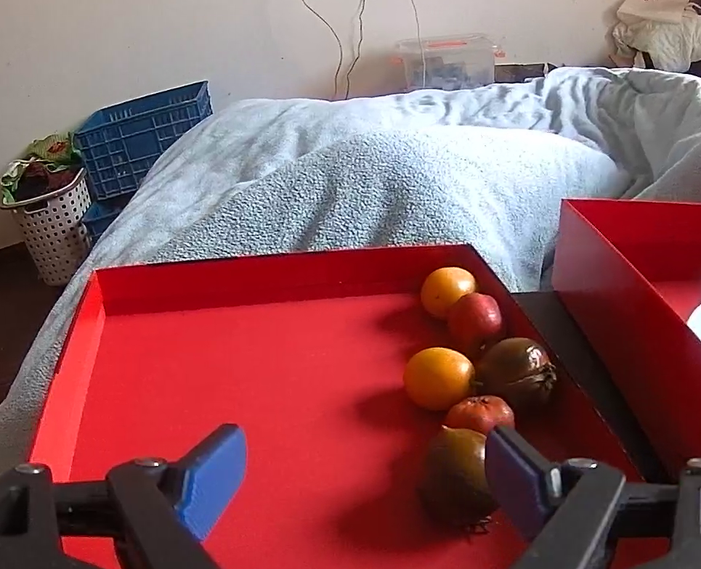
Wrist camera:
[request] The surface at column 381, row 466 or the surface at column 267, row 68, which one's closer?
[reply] surface at column 381, row 466
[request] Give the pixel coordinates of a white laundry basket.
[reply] column 49, row 217
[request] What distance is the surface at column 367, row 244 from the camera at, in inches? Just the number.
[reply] 15.4
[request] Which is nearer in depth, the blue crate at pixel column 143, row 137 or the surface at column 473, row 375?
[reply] surface at column 473, row 375
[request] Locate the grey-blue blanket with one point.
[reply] column 404, row 181
